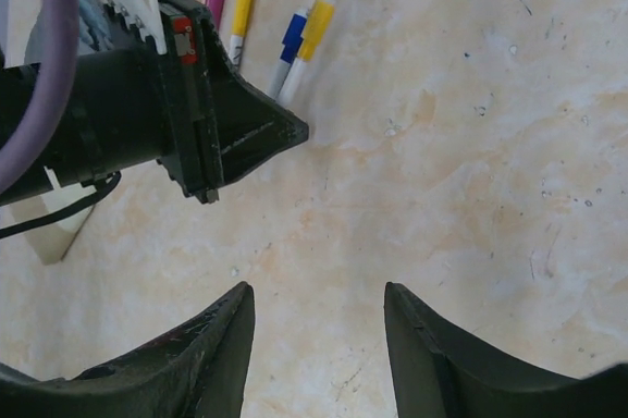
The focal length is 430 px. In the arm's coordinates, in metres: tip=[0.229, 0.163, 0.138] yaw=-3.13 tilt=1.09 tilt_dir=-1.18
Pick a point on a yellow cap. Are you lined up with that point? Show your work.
Yellow cap: at (323, 8)
Spot straight below the gripper: (446, 284)
Offset right in the picture ≈ -0.075 m
Offset up in the picture ≈ 0.189 m
Picture right, in the arm's axes = (cos(yaw), sin(yaw)) = (cos(-3.13), sin(-3.13)) = (-1.000, -0.012)
Picture up, in the arm's axes = (-sin(yaw), cos(yaw)) = (0.012, -1.000)
Move = offset right * picture right + offset up * picture up = -0.075 * (-1.000, -0.012) + 0.189 * (0.012, -1.000) = (0.077, -0.188) m
Target = tip + move = (0.229, 0.163) + (0.077, -0.188) = (0.306, -0.025) m
Distance to move = sqrt(0.077^2 + (-0.188)^2) = 0.203 m
Lined up (within 0.02 m)? 0.203 >= 0.02, so no
